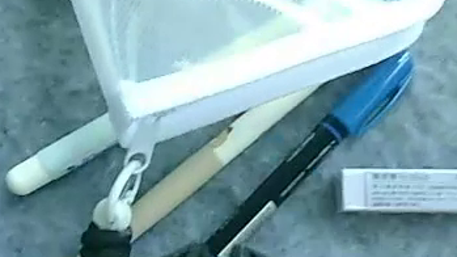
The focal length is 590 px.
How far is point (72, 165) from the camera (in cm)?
21.4
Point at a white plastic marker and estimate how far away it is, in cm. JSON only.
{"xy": [56, 160], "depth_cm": 21.3}
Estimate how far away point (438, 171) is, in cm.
21.1
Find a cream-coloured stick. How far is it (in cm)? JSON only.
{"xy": [195, 168], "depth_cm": 21.5}
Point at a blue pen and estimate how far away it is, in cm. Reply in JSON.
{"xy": [303, 160], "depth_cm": 21.7}
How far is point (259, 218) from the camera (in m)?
0.211
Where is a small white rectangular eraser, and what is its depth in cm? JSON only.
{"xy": [423, 192], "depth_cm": 20.9}
